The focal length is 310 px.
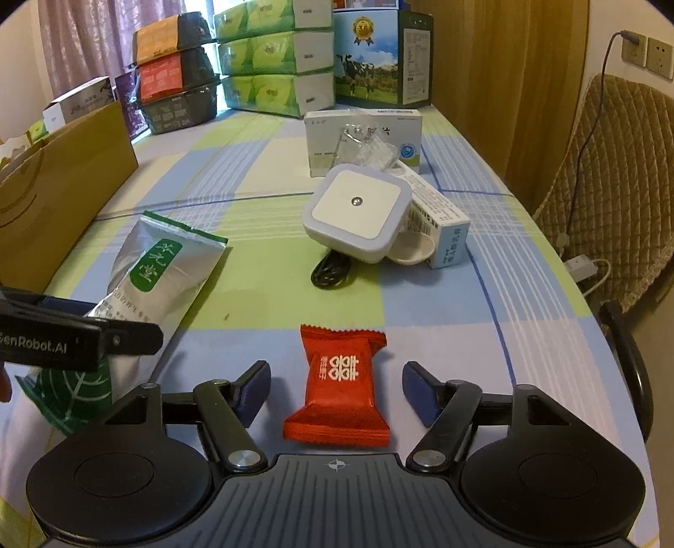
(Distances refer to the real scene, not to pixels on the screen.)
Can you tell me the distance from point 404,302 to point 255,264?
0.388 feet

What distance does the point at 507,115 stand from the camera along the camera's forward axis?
0.624m

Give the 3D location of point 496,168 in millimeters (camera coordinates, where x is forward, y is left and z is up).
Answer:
(744, -441, 337)

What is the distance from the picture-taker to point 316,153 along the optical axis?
31.4cm

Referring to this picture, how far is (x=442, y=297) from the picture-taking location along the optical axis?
207 millimetres

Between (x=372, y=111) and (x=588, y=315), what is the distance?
0.279 metres

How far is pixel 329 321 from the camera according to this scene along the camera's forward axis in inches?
7.85

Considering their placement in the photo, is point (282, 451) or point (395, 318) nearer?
point (282, 451)

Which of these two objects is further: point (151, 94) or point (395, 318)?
point (151, 94)

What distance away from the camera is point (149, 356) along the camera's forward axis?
167 mm

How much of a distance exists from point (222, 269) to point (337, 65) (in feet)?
1.641

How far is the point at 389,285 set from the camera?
0.218 metres

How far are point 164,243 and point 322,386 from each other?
160 mm

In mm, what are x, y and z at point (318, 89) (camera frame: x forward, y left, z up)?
(481, 34, 362)

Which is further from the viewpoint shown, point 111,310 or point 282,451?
point 111,310

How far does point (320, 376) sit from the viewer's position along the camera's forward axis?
128mm

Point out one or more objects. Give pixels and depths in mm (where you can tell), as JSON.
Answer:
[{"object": "black cable", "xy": [330, 269]}, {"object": "red candy packet", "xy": [338, 386], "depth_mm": 124}, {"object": "padded chair", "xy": [611, 189]}, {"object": "larger white box", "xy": [322, 142], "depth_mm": 305}, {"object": "white square night light", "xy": [358, 210], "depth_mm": 206}, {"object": "small white carton", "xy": [442, 228], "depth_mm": 202}]

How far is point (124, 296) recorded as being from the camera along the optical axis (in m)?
0.164
